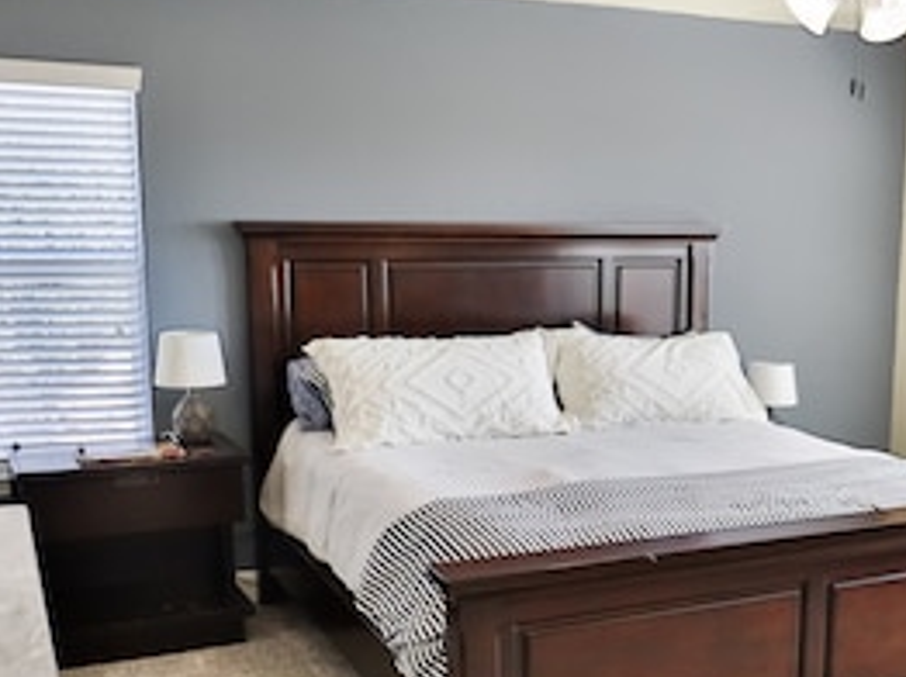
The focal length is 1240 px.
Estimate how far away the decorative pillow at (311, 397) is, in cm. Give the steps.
Edges: (301, 353), (321, 431)
Real span ≈ 28.6 cm
Apparent span = √((321 − 301)² + (431 − 353)²) = 81 px
Depth = focal length × real span / apparent span = 1240 × 28.6 / 81 = 437.8 cm
